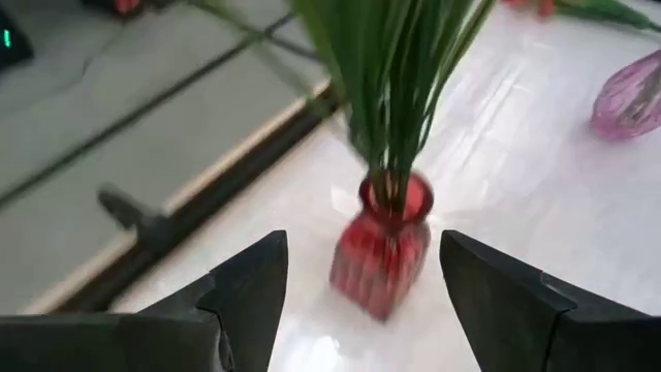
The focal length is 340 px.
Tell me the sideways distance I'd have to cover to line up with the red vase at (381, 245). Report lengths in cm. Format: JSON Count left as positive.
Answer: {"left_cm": -1.6}
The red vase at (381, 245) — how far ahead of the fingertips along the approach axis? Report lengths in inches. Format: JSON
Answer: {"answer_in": 2.6}
